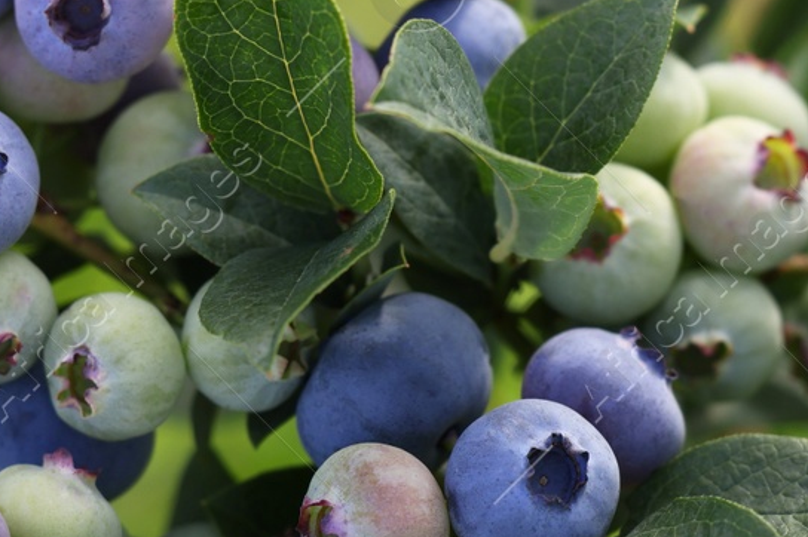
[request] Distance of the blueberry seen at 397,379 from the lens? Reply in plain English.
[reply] 21.2cm, roughly.
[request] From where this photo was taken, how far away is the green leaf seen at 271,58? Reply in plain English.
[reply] The green leaf seen at 271,58 sits about 20.2cm away.
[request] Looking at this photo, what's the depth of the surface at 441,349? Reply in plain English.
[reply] Somewhere near 21.4cm.
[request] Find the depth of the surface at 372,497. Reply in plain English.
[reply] Close to 20.5cm.
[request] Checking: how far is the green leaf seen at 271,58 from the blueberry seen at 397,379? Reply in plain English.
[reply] Approximately 2.8cm.
